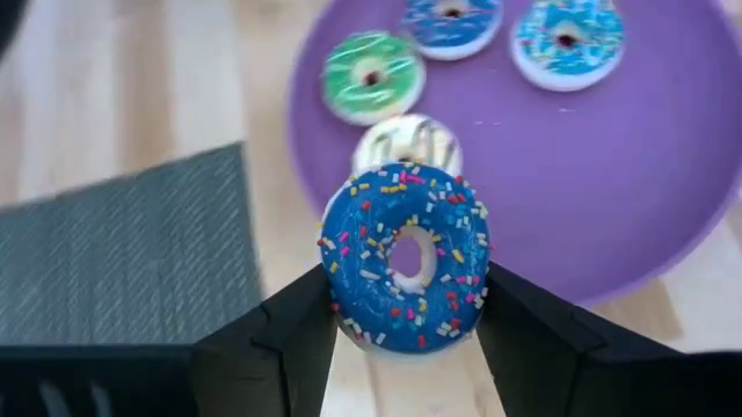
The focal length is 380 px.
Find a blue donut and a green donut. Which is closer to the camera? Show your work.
Blue donut: at (406, 316), depth: about 7.8 cm
Green donut: at (375, 53), depth: about 18.0 cm
Compare the depths: 7.8 < 18.0
Closer to the camera: blue donut
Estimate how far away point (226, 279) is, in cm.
18.7
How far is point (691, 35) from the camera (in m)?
0.153
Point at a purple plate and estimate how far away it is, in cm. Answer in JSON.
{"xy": [601, 166], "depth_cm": 16.2}
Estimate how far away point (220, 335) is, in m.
0.064
